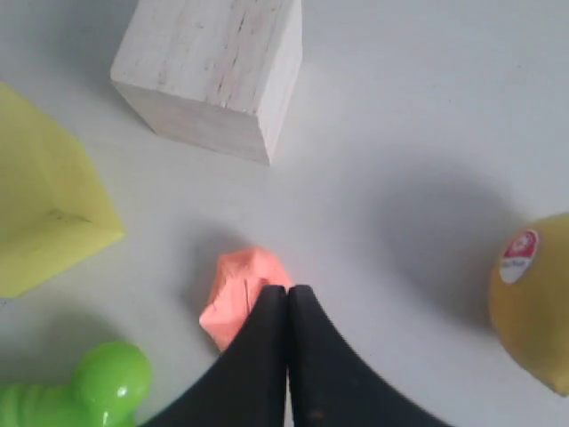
1. Check: pixel (51, 110) nearer than 10 cm to camera? (yes/no)
No.
2. Report the depth value at pixel (473, 79).
Roughly 22.5 cm.
3. Depth check: which is nearer the camera, pixel (354, 97) or pixel (96, 209)?
Pixel (96, 209).
4. how far between pixel (435, 338) and pixel (473, 79)
Roughly 12.9 cm.
5. From the camera, how far is pixel (497, 265)?
Roughly 17.2 cm.
